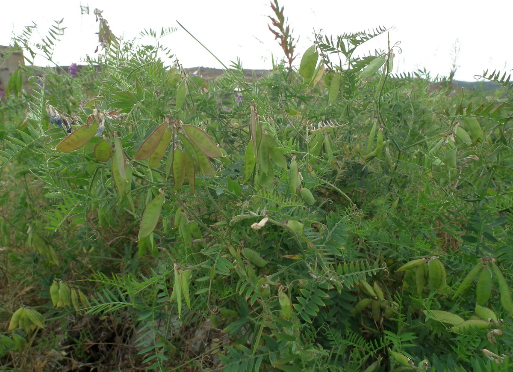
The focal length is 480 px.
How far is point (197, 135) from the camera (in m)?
0.26
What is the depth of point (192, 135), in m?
0.26
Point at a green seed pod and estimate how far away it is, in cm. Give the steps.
Pixel: (151, 215)
Endpoints: (140, 239), (162, 190)
Size in the image = sqrt((162 - 140)^2 + (239 - 190)^2) = 54 px
Actual size ≈ 3.1 cm
Distance from the camera = focal length * actual size / size in the image = 480 * 3.1 / 54 = 27.6 cm
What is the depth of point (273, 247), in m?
0.33
